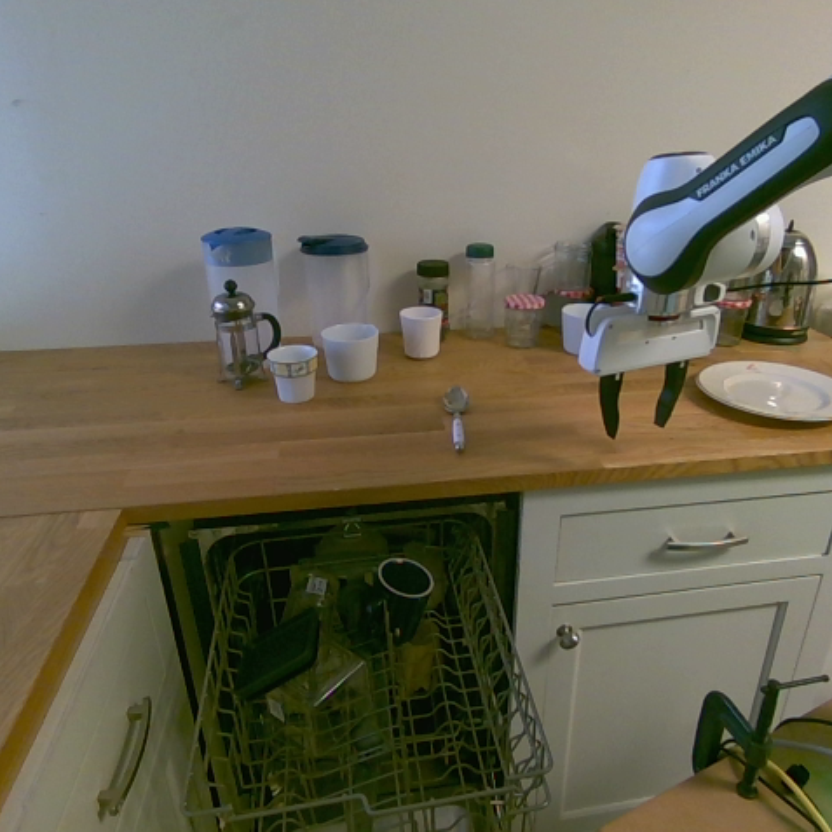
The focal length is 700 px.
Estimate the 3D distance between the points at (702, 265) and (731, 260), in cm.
4.6
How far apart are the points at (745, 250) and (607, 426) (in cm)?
29.1
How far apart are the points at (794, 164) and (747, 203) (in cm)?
4.8
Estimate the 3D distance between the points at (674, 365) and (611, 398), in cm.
10.2
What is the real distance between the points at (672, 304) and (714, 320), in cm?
10.2
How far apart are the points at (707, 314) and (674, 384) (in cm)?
9.9
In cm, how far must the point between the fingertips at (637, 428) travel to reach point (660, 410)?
4.3
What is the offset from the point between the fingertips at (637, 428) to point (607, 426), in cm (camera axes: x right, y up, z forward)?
-4.5, 0.3, -2.2
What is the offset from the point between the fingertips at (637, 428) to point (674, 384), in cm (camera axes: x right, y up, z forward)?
4.3, 5.8, -1.8
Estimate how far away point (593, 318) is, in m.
0.830
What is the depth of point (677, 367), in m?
0.910
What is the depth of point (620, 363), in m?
0.856
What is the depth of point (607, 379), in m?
0.872
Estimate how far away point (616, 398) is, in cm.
88.6
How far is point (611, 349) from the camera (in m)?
0.841
